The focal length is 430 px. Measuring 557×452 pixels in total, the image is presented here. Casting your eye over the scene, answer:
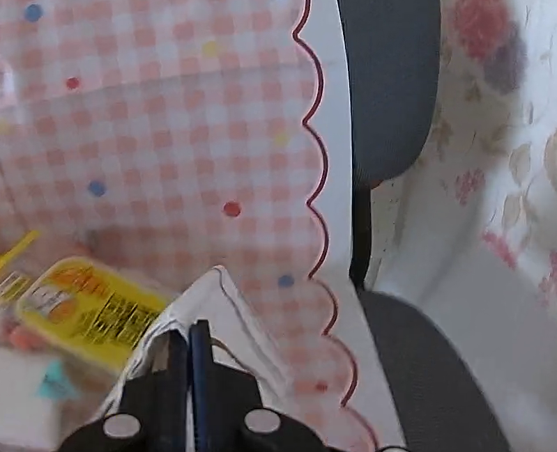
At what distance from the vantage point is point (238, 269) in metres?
0.388

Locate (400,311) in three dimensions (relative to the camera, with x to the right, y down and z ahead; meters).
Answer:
(0.108, 0.072, 0.359)

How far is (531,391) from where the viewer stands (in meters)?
0.456

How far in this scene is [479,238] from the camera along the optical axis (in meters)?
0.556

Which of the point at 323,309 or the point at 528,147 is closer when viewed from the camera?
the point at 323,309

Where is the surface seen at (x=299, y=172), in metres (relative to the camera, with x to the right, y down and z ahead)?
(0.018, -0.044, 0.356)

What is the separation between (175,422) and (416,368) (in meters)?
0.269

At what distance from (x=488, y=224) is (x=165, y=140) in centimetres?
43.3

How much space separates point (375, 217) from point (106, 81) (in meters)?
0.554

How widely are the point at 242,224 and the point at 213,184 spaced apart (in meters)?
0.045

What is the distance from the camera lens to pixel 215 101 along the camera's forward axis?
32.2cm

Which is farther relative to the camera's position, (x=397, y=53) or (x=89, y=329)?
(x=397, y=53)

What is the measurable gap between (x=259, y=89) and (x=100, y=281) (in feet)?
0.631

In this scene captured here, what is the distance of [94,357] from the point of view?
251mm

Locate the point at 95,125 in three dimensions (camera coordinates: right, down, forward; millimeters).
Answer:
(-142, -81, 311)

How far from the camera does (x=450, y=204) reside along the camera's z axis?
609mm

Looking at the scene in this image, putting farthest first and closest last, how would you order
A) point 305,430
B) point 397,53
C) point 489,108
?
point 489,108 > point 397,53 > point 305,430

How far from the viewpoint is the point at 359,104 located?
0.334m

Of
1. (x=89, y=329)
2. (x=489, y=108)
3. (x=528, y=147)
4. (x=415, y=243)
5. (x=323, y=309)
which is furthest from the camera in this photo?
(x=415, y=243)

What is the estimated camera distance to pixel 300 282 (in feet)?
1.283

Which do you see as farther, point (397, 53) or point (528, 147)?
point (528, 147)

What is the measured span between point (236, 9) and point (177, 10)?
45mm

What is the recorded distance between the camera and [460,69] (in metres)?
0.528
